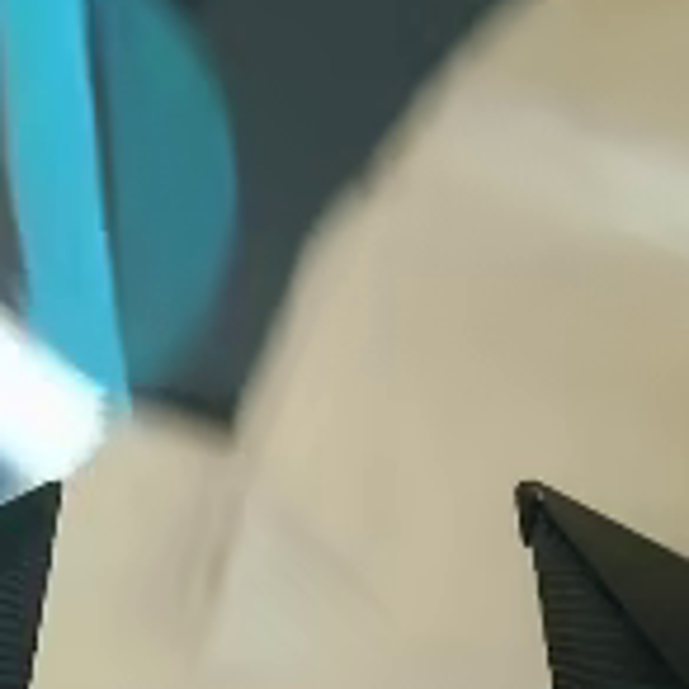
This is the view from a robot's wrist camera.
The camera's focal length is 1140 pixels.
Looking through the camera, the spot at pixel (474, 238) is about 301 mm away.
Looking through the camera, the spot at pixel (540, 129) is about 295 mm away.
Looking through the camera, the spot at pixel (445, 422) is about 308 mm away.
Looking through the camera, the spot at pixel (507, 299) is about 301 mm away.
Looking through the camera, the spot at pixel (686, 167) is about 290 mm away.
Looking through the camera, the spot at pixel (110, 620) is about 329 mm away.
